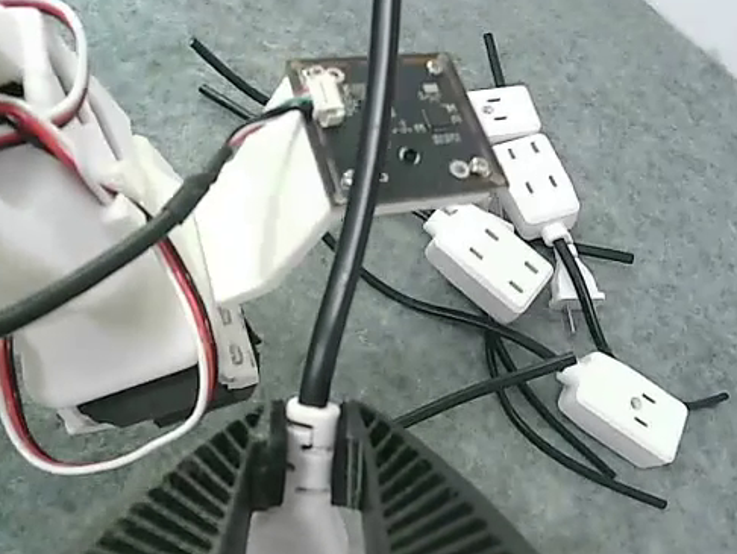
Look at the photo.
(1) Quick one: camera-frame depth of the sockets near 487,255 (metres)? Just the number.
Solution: 0.289
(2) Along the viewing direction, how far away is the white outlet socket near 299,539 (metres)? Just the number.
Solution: 0.128
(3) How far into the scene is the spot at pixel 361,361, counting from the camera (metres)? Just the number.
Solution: 0.288
